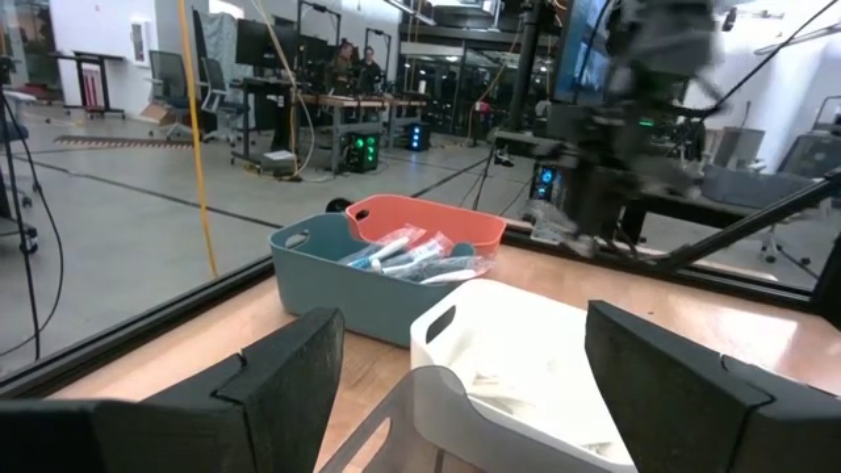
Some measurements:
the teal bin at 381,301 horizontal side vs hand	left
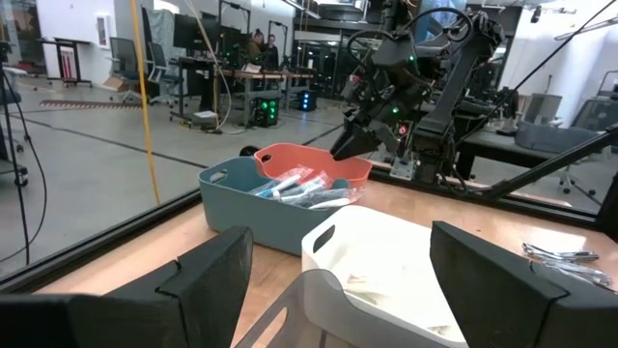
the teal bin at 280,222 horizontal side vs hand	left
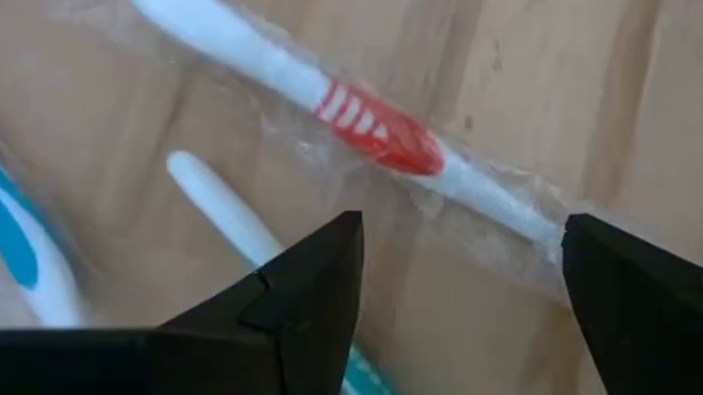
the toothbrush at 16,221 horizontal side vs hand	left
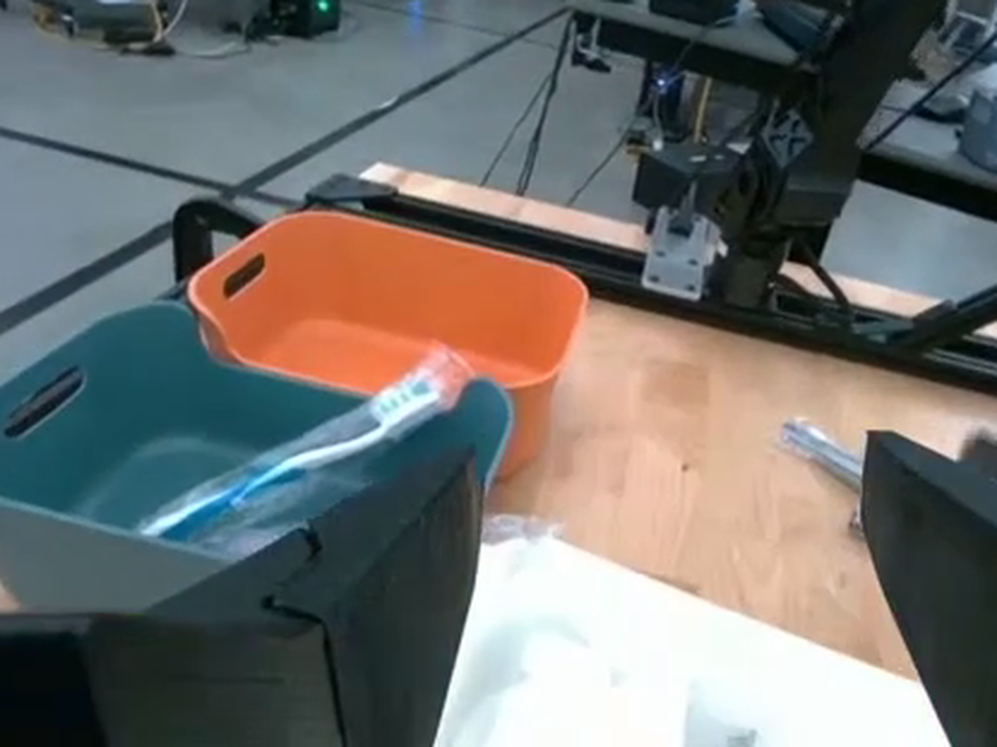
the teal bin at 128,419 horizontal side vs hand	left
